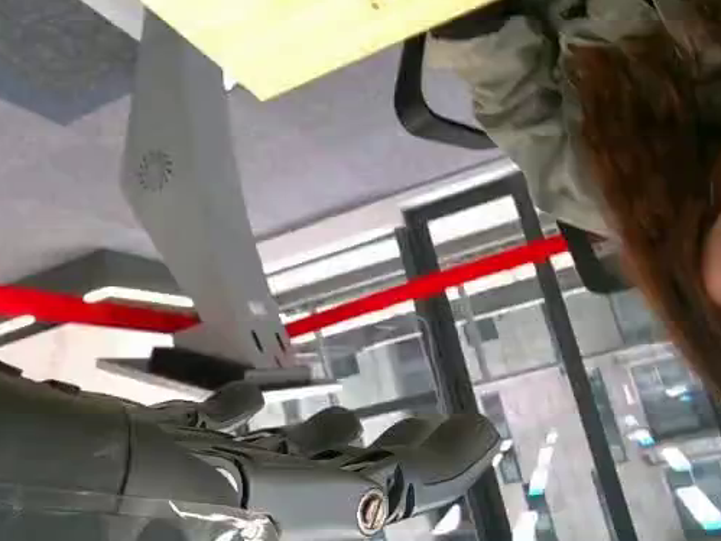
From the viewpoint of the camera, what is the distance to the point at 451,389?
337.8 centimetres

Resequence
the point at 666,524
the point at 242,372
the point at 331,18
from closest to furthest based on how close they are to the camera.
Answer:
the point at 331,18, the point at 242,372, the point at 666,524

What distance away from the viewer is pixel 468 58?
2.708 feet

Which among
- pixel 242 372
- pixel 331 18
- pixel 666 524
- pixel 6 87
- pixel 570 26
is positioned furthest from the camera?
pixel 666 524

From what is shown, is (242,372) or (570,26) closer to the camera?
(570,26)

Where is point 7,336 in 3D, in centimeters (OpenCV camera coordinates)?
(-186.4, 34.6, 318.5)

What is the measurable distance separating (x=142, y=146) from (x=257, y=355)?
0.529 metres

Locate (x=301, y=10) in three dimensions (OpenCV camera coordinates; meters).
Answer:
(-0.055, -0.237, 0.570)

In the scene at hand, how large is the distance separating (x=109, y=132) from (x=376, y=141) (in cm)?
110.4

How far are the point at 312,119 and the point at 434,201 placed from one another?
1320 mm

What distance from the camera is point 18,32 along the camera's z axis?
1.515 m

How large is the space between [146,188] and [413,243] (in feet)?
8.059

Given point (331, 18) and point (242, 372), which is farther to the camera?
point (242, 372)

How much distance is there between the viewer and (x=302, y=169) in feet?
9.140

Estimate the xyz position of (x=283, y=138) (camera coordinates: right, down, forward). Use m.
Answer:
(-0.307, -0.524, 2.472)

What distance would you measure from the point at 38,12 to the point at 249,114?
864 millimetres

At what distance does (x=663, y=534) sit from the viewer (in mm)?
2972

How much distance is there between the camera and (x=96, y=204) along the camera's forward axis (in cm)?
258.6

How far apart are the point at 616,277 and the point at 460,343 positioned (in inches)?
90.39

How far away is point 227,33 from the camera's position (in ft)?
1.881

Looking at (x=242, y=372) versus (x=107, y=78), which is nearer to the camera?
(x=242, y=372)

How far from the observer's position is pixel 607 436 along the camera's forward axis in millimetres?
3172

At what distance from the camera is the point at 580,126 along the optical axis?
2.531ft
